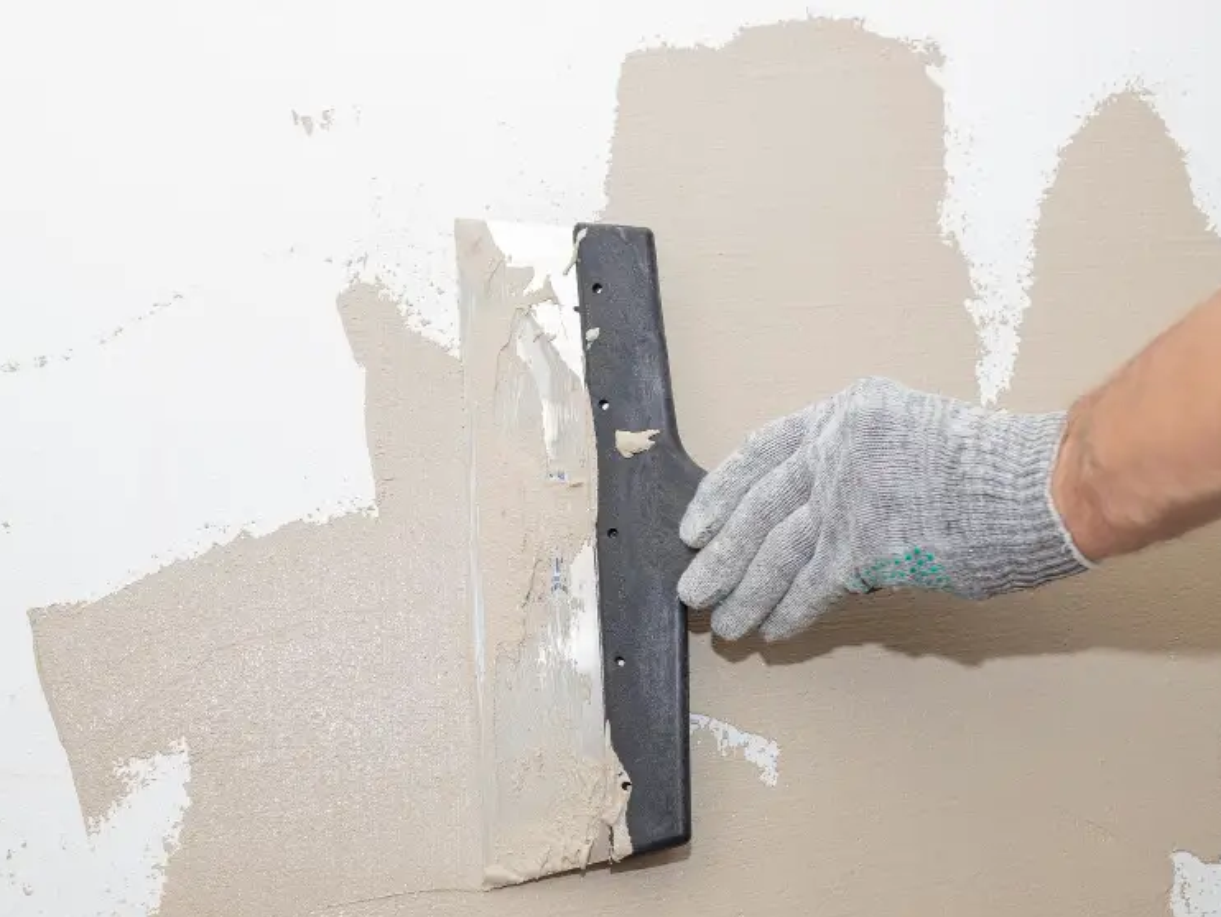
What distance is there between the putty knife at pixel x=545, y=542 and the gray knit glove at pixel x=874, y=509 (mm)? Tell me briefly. Best guess: 173 millimeters.
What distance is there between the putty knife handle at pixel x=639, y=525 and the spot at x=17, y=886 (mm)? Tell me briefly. Best guess: 383 millimeters.
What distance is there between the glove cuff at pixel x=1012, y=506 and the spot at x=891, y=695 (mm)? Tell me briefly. Best guess: 169 millimeters.
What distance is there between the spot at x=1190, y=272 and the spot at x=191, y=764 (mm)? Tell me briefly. Best guess: 662 millimeters.
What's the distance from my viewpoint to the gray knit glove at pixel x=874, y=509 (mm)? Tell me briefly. Depth: 831 millimeters.
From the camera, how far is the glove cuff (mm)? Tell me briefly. Maybe 803 millimeters.
